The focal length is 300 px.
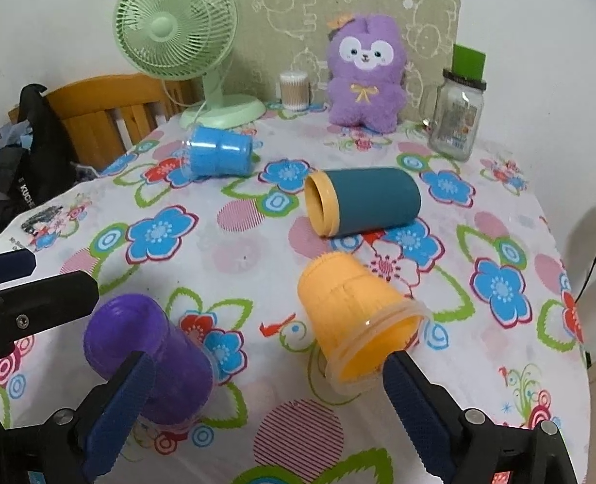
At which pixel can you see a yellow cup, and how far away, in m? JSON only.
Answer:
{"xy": [355, 323], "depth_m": 0.157}

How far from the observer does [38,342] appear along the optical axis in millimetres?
200

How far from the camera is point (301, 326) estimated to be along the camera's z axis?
0.741 ft

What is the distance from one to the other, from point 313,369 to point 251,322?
63 millimetres

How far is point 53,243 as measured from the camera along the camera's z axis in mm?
301

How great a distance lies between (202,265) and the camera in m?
0.27

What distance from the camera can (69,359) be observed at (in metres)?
0.19

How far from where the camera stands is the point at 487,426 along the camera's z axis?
60 mm

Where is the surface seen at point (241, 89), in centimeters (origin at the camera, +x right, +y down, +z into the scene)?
(-11.7, -34.7, 60.3)

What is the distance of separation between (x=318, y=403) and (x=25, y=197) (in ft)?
3.29

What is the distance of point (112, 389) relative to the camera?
0.07 m

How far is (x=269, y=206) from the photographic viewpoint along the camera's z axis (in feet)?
1.09

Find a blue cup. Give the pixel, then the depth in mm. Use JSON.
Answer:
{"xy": [217, 151], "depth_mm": 341}

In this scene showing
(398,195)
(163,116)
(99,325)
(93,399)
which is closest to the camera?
(93,399)

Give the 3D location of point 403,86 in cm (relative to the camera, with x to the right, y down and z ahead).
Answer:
(20.9, -30.5, 50.0)

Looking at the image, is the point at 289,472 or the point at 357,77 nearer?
the point at 289,472

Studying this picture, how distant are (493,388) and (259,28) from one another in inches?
26.44

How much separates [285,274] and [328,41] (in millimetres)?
481

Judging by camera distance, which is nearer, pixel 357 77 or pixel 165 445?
pixel 165 445
